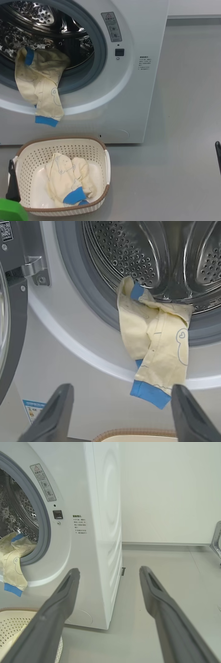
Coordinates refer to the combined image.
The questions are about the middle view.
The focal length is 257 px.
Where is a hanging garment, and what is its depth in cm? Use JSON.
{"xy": [156, 340], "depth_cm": 38.5}
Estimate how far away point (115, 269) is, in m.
0.448
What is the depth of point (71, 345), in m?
0.420
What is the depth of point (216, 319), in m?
0.384
